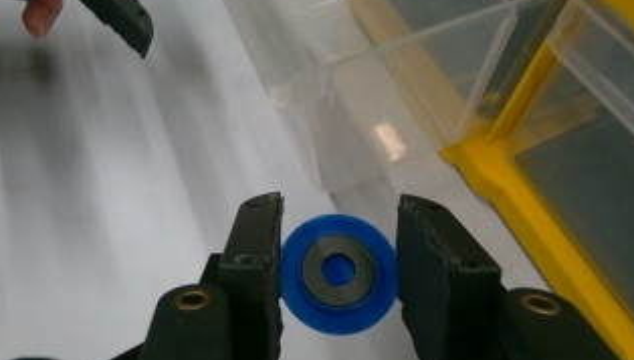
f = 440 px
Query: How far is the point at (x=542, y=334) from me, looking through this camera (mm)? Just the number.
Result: 60
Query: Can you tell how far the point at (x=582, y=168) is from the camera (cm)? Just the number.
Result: 16.8
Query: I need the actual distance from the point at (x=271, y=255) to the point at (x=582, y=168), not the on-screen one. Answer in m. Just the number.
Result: 0.142
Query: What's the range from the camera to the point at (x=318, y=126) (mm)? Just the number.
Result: 147
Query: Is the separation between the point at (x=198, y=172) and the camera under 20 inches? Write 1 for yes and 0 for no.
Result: 1
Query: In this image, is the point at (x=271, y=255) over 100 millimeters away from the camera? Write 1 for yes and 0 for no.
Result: 0
